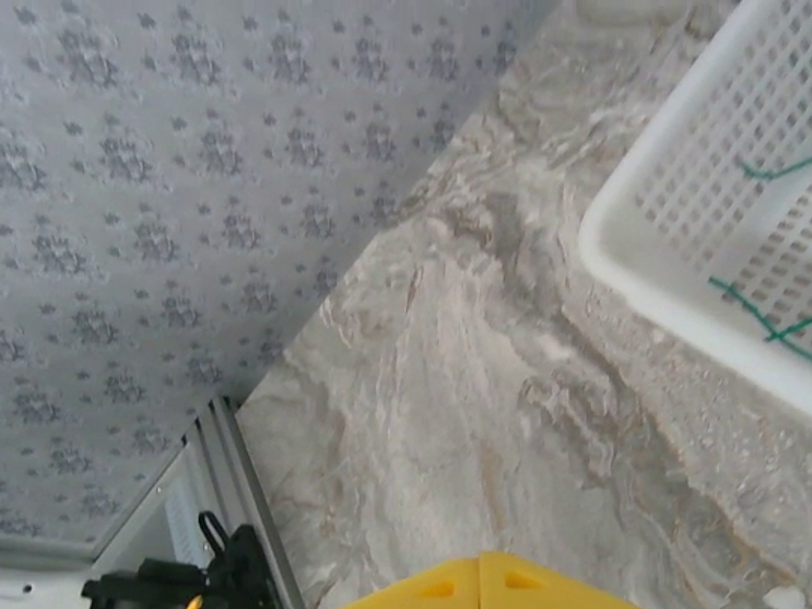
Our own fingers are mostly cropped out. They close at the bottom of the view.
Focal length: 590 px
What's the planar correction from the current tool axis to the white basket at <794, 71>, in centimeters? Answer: 19.3 to the right and 8.1 up
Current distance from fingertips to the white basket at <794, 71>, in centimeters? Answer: 38.0
